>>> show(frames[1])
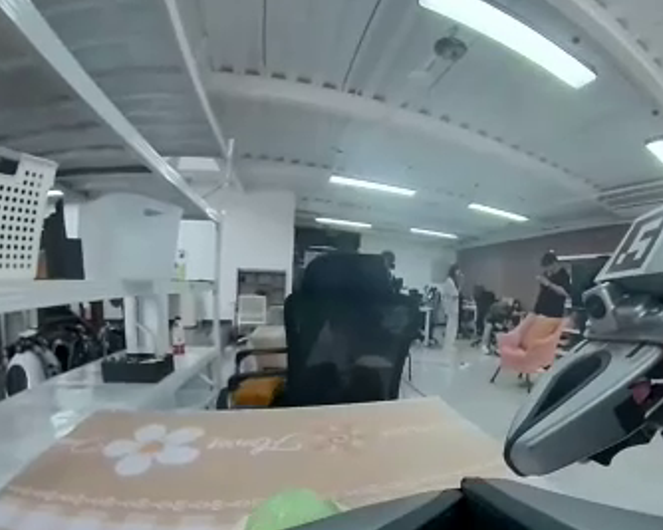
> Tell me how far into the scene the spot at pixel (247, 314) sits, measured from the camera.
I'd say 16.0 feet.
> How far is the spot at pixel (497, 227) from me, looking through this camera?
Around 14.1 feet.
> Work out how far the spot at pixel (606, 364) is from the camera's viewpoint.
Somewhere near 0.4 feet.
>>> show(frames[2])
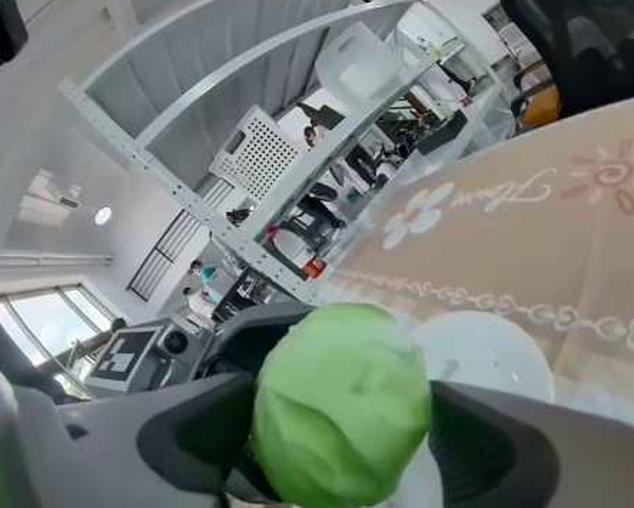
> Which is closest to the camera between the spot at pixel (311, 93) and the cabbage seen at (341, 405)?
It's the cabbage seen at (341, 405).
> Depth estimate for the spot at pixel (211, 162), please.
3.3 feet.
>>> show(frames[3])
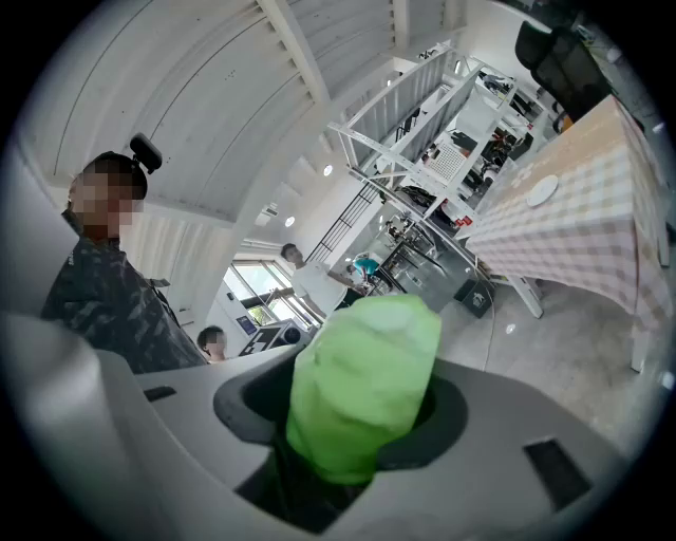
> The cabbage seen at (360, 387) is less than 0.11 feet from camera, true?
No
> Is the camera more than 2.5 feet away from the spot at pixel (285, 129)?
Yes
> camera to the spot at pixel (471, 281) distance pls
It's about 4.0 feet away.
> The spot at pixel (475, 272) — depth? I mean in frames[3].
It's about 3.9 feet away.
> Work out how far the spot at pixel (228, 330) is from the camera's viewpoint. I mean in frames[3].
8.2 feet, roughly.
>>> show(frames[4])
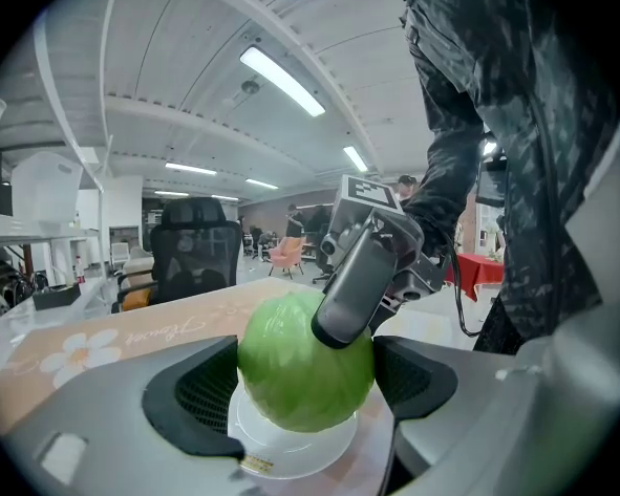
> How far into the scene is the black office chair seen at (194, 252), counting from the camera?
The depth is 2.3 feet.
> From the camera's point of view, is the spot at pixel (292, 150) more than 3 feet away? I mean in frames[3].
Yes
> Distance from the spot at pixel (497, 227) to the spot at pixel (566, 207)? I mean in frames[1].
Around 3.7 feet.
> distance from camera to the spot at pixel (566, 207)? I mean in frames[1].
It's roughly 11.7 feet from the lens.
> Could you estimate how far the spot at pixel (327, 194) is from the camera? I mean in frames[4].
It's roughly 14.6 feet from the lens.
